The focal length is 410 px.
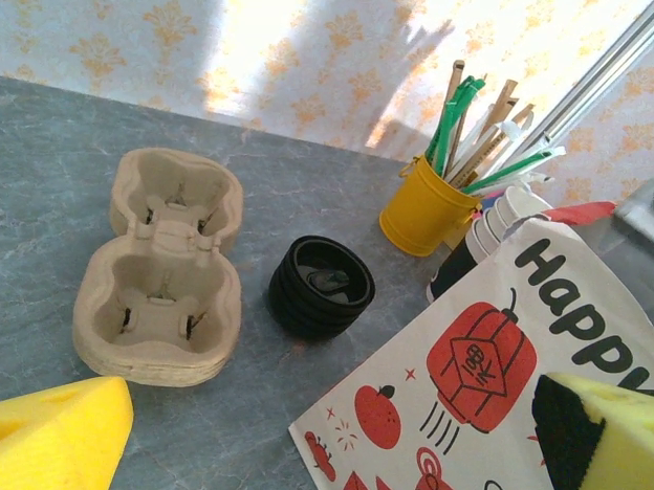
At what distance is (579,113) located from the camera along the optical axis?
2.514 feet

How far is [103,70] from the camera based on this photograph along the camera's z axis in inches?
19.64

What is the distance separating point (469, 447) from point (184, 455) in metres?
0.20

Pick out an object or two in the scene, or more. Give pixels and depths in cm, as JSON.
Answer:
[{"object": "white paper bag", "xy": [455, 416], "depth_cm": 20.4}]

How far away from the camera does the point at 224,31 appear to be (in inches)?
20.01

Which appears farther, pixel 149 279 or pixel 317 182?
pixel 317 182

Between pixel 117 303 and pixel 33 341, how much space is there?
71 millimetres

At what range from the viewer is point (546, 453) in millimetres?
89

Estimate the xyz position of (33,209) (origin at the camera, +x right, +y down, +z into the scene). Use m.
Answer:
(-0.258, -0.031, 0.357)

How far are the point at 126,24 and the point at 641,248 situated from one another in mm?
540

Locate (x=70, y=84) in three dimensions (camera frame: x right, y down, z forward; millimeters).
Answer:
(-309, -194, 490)

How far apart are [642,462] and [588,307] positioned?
10.5cm

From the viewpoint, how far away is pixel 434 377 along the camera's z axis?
0.21 m

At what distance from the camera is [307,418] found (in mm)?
308

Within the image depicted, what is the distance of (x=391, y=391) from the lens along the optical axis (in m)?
0.24

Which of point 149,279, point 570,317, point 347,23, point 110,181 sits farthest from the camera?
point 347,23

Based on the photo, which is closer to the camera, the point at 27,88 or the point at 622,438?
the point at 622,438

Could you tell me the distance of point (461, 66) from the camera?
0.47 meters
